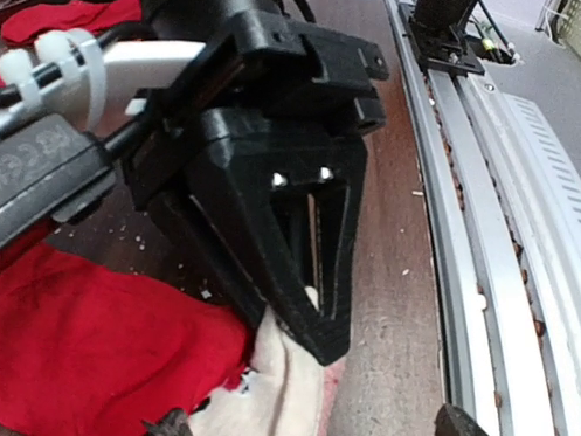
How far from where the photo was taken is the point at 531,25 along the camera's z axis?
1.737ft

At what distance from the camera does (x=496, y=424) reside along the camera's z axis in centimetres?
12.9

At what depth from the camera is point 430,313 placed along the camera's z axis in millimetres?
165

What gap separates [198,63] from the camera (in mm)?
102

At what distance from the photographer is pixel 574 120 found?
1.009 feet

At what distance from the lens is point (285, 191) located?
4.78 inches

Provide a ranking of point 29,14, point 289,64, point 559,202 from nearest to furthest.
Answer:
point 289,64
point 559,202
point 29,14

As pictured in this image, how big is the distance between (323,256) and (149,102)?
3.12 inches

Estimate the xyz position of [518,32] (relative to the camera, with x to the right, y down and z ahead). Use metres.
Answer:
(0.346, -0.290, 0.488)

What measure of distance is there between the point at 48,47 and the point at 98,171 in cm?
3.4

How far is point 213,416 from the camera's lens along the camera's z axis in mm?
108

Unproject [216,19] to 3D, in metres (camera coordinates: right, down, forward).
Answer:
(-0.025, -0.066, 0.118)

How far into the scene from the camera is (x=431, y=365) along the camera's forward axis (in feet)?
0.486

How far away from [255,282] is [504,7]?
651 millimetres

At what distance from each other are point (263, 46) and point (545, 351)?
0.176 m

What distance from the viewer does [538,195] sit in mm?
224

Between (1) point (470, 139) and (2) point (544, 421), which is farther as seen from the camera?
(1) point (470, 139)

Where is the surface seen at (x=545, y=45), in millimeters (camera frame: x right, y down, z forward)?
(381, -266, 469)

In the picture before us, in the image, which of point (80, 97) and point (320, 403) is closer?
point (80, 97)

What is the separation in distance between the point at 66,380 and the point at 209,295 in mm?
70

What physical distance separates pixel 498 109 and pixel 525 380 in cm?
24.0

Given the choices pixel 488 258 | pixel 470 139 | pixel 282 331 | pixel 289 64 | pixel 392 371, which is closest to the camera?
pixel 289 64

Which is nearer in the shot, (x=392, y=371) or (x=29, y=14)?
(x=392, y=371)
